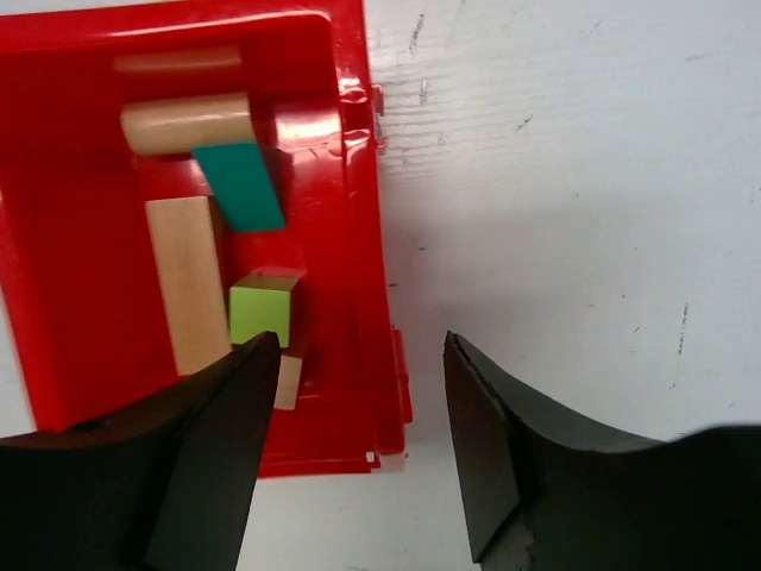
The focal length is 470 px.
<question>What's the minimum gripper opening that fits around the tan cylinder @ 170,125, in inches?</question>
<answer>0.7in.</answer>
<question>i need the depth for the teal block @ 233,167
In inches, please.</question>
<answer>7.2in.</answer>
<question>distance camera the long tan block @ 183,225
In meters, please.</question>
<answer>0.187m.</answer>
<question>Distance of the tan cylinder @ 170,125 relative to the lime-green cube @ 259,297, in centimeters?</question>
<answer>7.5cm.</answer>
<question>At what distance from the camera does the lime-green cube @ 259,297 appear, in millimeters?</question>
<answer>195mm.</answer>
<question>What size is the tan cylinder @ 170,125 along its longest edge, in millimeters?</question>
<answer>49mm.</answer>
